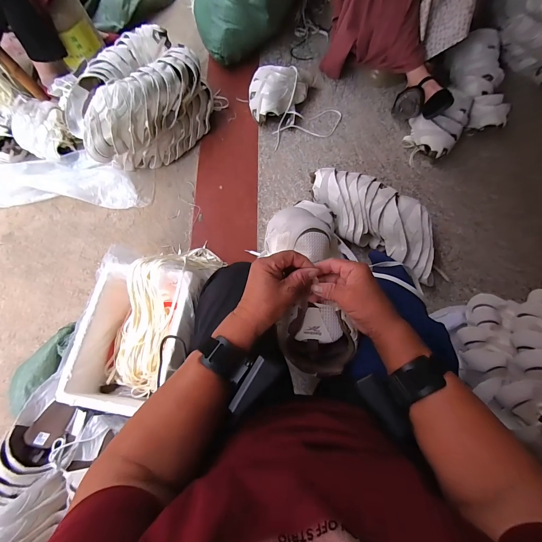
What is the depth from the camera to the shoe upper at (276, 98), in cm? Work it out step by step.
Opposite edges: (248, 94), (307, 94)
True size across the line of sight ≈ 21.7 cm
Size in the image = 307 - 248 = 59 px
Focal length ≈ 290 px
Distance from the camera = focal length * true size / size in the image = 290 * 21.7 / 59 = 106.7 cm
